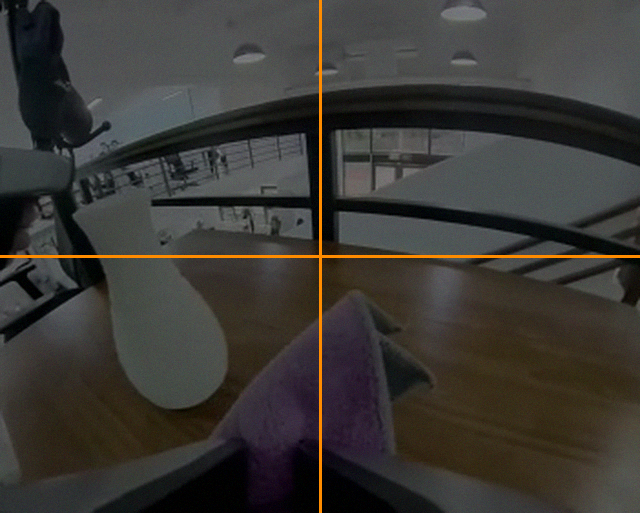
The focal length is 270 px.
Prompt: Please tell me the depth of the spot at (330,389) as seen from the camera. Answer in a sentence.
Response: The distance from the camera to the spot at (330,389) is 100 millimeters.

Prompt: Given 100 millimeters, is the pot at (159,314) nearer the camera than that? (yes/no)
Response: no

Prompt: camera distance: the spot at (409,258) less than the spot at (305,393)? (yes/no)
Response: no

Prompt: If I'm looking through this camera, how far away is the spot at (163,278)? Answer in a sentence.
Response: The spot at (163,278) lies at roughly 188 millimeters from the camera.

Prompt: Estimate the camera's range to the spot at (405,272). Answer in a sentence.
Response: The distance between the camera and the spot at (405,272) comes out to 458 millimeters.

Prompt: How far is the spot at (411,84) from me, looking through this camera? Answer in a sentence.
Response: The camera sees the spot at (411,84) at a depth of 478 millimeters.

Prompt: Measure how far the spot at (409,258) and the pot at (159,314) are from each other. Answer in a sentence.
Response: As the crow flies, the spot at (409,258) to the pot at (159,314) is 429 millimeters.

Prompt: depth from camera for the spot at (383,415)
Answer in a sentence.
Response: From the look of it, the spot at (383,415) is 99 millimeters from the camera.

